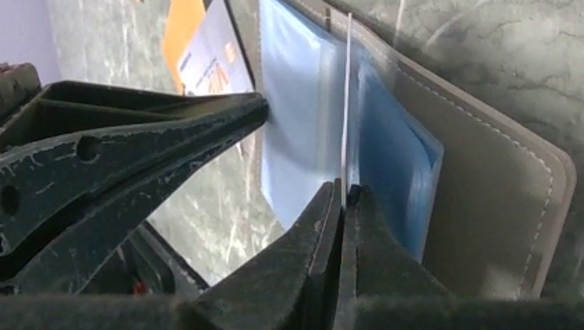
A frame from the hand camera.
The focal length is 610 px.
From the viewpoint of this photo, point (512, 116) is 14.2 cm away.
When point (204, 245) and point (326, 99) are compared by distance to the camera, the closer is point (326, 99).
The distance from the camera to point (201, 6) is 29.9 cm.
